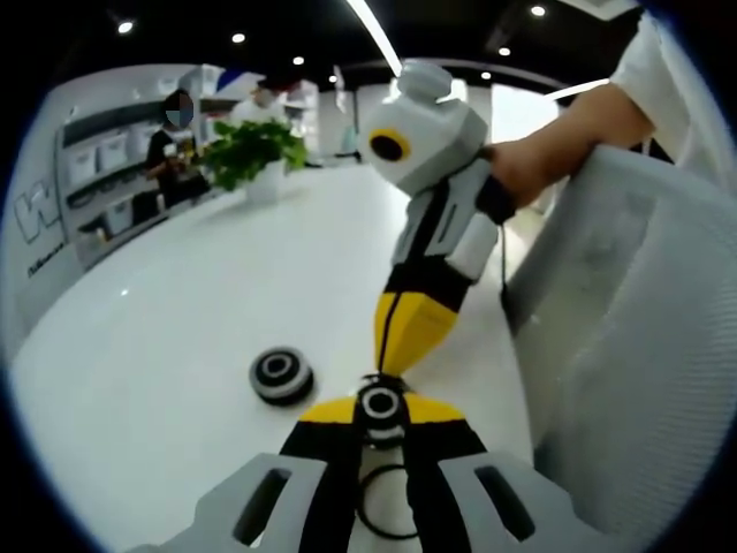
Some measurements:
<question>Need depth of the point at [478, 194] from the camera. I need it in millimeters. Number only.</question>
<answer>123</answer>
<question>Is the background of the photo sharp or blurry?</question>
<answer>Somewhat blurry</answer>
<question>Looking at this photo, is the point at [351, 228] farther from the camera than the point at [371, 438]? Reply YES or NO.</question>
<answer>YES</answer>
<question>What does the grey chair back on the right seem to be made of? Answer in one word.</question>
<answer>Mesh</answer>
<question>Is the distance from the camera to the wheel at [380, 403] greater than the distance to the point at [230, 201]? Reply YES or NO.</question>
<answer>NO</answer>
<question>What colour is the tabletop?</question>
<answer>White</answer>
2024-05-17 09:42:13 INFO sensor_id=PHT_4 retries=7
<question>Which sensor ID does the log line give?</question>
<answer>PHT_4</answer>
